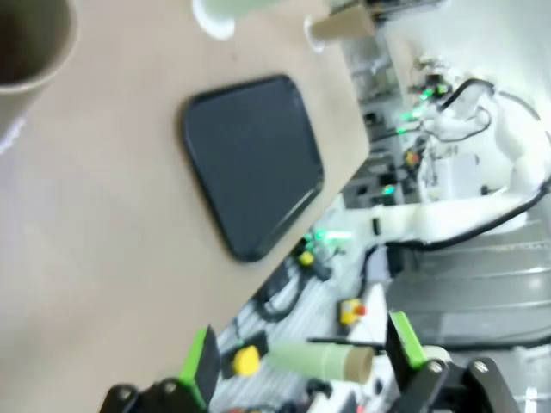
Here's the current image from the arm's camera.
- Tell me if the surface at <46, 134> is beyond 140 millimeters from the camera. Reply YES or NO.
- YES
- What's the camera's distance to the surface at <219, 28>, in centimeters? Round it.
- 45 centimeters
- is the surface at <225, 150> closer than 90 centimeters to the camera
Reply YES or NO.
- YES
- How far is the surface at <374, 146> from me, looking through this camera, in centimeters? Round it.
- 229 centimeters
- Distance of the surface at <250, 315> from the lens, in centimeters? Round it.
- 69 centimeters
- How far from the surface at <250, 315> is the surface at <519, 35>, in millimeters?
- 4870 millimeters
